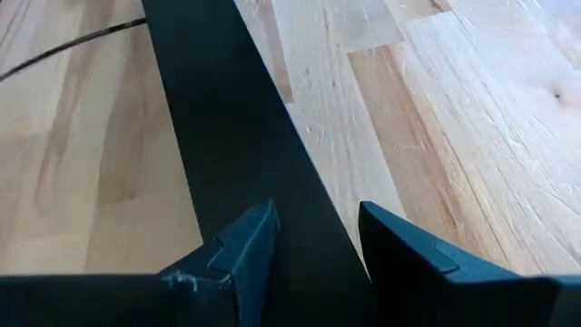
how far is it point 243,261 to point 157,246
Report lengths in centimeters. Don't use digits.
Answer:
ten centimetres
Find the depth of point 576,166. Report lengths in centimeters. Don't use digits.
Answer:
fourteen centimetres
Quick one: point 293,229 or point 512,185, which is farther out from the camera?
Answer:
point 512,185
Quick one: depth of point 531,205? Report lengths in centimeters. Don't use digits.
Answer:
thirteen centimetres
